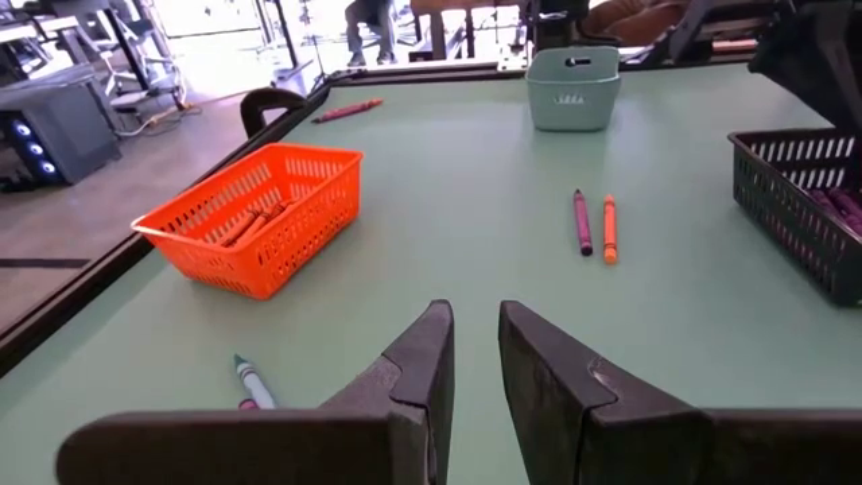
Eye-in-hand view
After a top-bottom mirror of this image, would the orange crayon seen at x=609, y=197 sit in the left or right half?
[A] right [B] left
[A] right
With the camera held level facing south, which way from centre lies the orange crayon seen at x=609, y=197, west or east?
[A] west [B] east
[A] west
